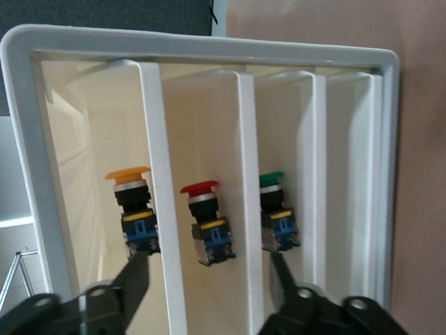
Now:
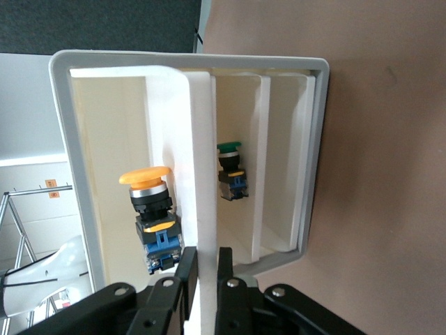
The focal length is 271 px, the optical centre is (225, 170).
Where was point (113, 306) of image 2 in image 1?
on the gripper
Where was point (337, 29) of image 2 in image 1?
[405, 12]
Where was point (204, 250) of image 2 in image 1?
moved
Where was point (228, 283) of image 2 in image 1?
on the gripper
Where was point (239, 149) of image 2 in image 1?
[281, 181]
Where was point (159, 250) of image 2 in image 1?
moved
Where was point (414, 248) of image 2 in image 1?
out of view
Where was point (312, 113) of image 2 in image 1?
[380, 124]
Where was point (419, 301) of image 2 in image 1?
out of view
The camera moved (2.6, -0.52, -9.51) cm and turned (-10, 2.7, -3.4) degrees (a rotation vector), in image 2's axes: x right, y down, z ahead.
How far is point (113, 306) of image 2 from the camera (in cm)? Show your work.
Same point in image 1: it moves with the camera, so can't triangulate
Depth ~ 10.1 cm
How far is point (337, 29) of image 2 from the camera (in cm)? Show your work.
Same point in image 1: (405, 12)
Lens distortion: small
With the camera's turn undone = (405, 12) rotated by (10, -2.7, 3.4) degrees = (419, -40)
Shift in x = 419 - 337 = 82 px
Pixels from centre = 419 - 225 = 194 px
Depth = (focal length * move right - pixels from centre * move ahead) / shift = (271 * 2.6 - 194 * (-9.51)) / 82 = (704.6 - (-1844.94)) / 82 = 2549.54 / 82 = 31.1 cm
